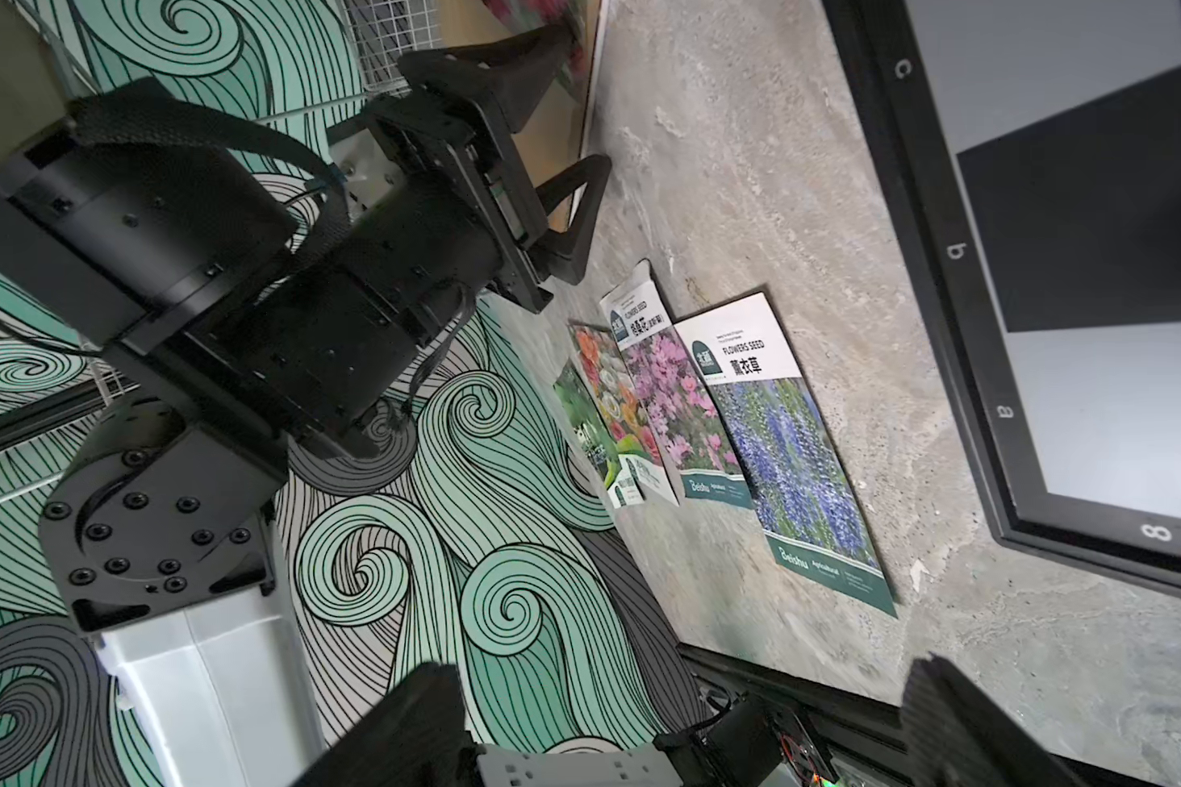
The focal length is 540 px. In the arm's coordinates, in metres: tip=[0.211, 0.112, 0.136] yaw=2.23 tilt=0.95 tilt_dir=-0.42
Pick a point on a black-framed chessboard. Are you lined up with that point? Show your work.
Black-framed chessboard: pixel (1144, 81)
Spot straight below the gripper: (989, 393)
Offset right in the image ≈ -0.006 m, after correcting for the viewing angle (in raw pixels, the point is right of the landing spot)
Offset up in the image ≈ 0.068 m
Image right, in the arm's axes = (cos(yaw), sin(yaw)) = (cos(2.23), sin(2.23)) = (-0.612, 0.790)
Image up, in the arm's axes = (-sin(yaw), cos(yaw)) = (-0.790, -0.612)
Move = offset right * image right + offset up * image up = -0.006 * (-0.612, 0.790) + 0.068 * (-0.790, -0.612) = (-0.050, -0.046) m
Goal = tip + move = (0.211, 0.112) + (-0.050, -0.046) = (0.161, 0.066) m
Distance to move = sqrt((-0.050)^2 + (-0.046)^2) = 0.068 m
Lined up (within 0.02 m)? 0.068 >= 0.02, so no
